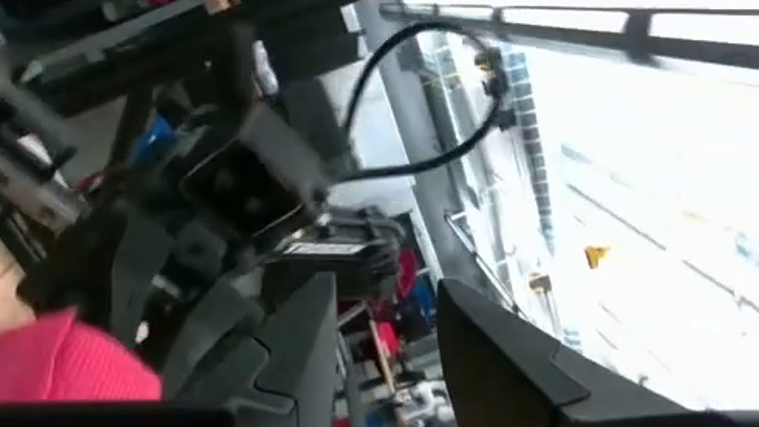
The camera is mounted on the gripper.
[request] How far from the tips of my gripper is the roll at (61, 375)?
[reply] 7.7 centimetres.
